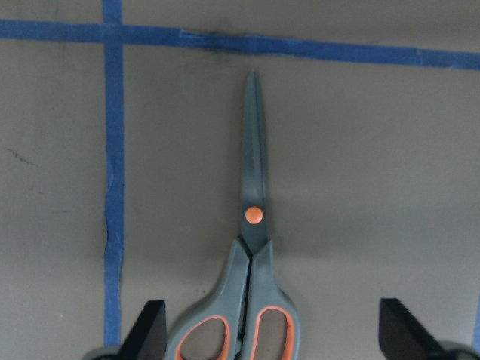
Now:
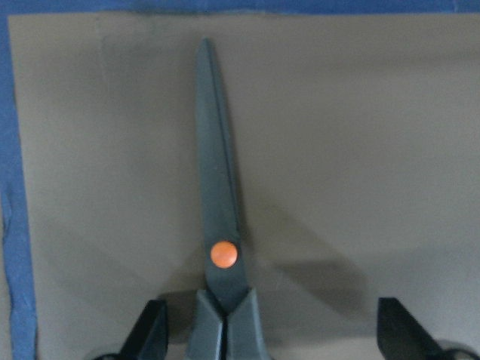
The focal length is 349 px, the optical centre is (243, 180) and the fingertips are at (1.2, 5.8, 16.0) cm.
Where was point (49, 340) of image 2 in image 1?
[130, 264]
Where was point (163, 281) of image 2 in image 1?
[210, 230]
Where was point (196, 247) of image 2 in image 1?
[235, 208]
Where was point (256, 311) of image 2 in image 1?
[272, 254]
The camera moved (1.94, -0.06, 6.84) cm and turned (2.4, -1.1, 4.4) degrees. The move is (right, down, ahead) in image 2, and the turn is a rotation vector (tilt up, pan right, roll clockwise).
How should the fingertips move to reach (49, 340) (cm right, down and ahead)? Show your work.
In image 1: (130, 264)
Lens distortion: small
Without the rotation = (130, 264) rotated by (-2.4, 1.1, -4.4) degrees = (143, 287)
Parallax in x = 143 - 49 = 94 px
Pixels from centre = 143 - 243 = -100 px
Depth = (focal length * move right - pixels from centre * move ahead) / parallax = (349 * 1.94 - (-100) * 6.84) / 94 = (677.06 - (-684)) / 94 = 1361.06 / 94 = 14.5 cm
Right of the camera = (x - centre x) * depth / focal length = (49 - 243) * 14.5 / 349 = -8.1 cm
Down from the camera = (y - centre y) * depth / focal length = (340 - 180) * 14.5 / 349 = 6.6 cm
Offset = (right, down, depth) - fingertips = (-8.1, 6.6, 14.5) - (1.2, 5.8, 16.0) = (-9.3, 0.8, -1.5) cm
Would closing now pinch that exact spot? no
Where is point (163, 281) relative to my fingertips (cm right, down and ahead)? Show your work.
In image 1: (210, 230)
Lens distortion: small
Without the rotation = (210, 230) rotated by (-2.4, 1.1, -4.4) degrees = (221, 247)
Parallax in x = 221 - 163 = 58 px
Pixels from centre = 221 - 243 = -22 px
Depth = (focal length * move right - pixels from centre * move ahead) / parallax = (349 * 1.94 - (-22) * 6.84) / 58 = (677.06 - (-150.48)) / 58 = 827.54 / 58 = 14.3 cm
Right of the camera = (x - centre x) * depth / focal length = (163 - 243) * 14.3 / 349 = -3.3 cm
Down from the camera = (y - centre y) * depth / focal length = (281 - 180) * 14.3 / 349 = 4.1 cm
Offset = (right, down, depth) - fingertips = (-3.3, 4.1, 14.3) - (1.2, 5.8, 16.0) = (-4.5, -1.7, -1.7) cm
Would closing now pinch that exact spot? no
